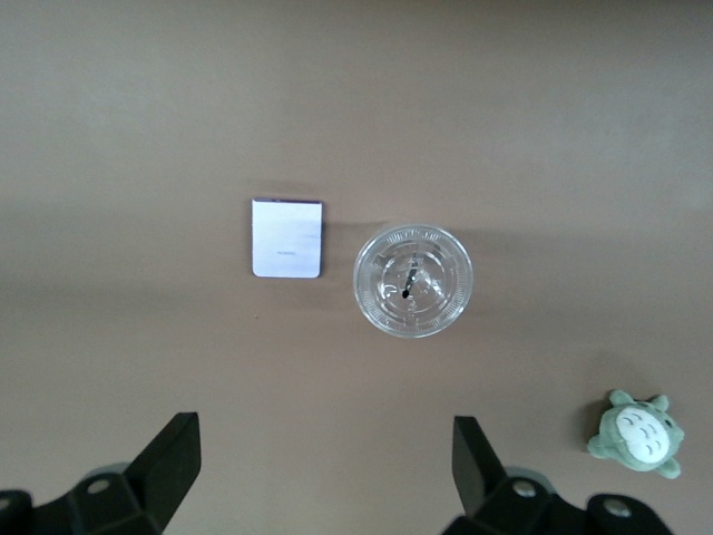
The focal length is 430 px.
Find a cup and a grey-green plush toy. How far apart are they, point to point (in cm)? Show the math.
Cup: at (413, 281), depth ≈ 36.2 cm
Grey-green plush toy: at (637, 434), depth ≈ 50.7 cm
Gap across the image ≈ 34.0 cm
Depth gap = 50.7 − 36.2 = 14.5 cm
Straight-line distance = √(gap across the image² + depth gap²) = √(34.0² + 14.5²) = 37.0 cm
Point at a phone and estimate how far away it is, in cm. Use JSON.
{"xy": [287, 239], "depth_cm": 48.3}
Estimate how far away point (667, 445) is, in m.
0.50
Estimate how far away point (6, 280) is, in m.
0.49
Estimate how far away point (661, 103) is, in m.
0.47
